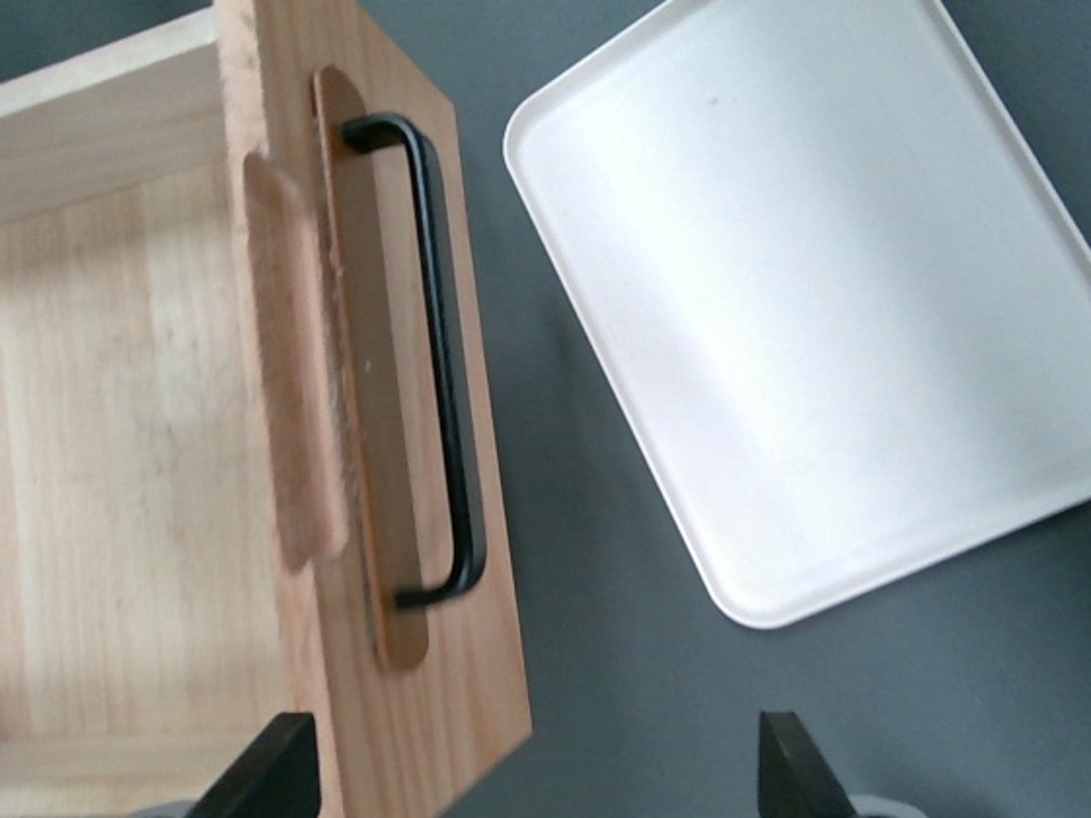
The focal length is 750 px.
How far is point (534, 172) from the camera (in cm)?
51.3
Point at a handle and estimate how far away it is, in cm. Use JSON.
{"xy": [443, 372], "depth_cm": 24.2}
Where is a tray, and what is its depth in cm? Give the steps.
Pixel: (842, 314)
Endpoints: (609, 379), (1044, 173)
Apparent span = sqrt((1044 - 609)^2 + (379 - 173)^2) = 481 px
True span ≈ 27.3 cm
Depth = focal length * true span / apparent span = 750 * 27.3 / 481 = 42.6 cm
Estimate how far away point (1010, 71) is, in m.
0.422
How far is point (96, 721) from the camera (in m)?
0.363
